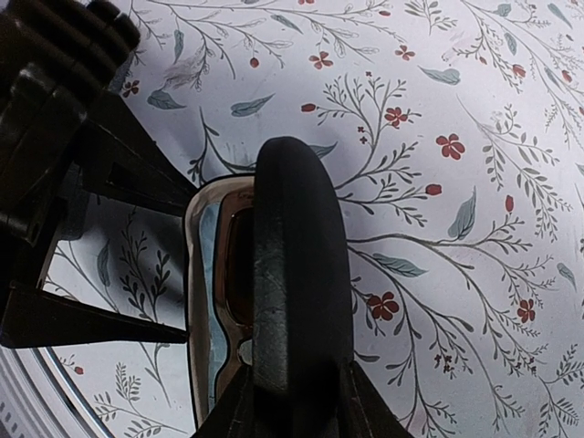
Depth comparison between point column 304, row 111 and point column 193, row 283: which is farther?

point column 304, row 111

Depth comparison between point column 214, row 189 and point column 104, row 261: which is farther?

point column 104, row 261

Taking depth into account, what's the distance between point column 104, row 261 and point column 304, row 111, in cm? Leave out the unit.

15.0

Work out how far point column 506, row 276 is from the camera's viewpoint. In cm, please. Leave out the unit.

14.2

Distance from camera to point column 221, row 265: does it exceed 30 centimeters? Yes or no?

no

